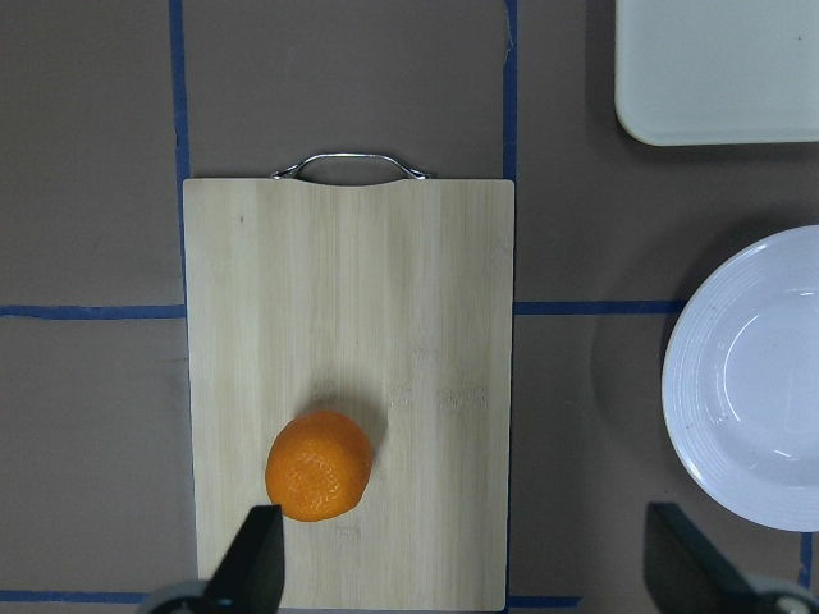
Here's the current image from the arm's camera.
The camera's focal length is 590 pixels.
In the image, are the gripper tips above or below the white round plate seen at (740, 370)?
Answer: below
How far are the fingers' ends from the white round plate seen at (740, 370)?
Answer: about 0.364 metres
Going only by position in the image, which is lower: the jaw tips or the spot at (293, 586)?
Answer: the spot at (293, 586)
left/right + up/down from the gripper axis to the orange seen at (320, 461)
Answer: left by 0.073 metres / down by 0.065 metres
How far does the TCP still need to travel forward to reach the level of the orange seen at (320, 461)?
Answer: about 0.221 metres
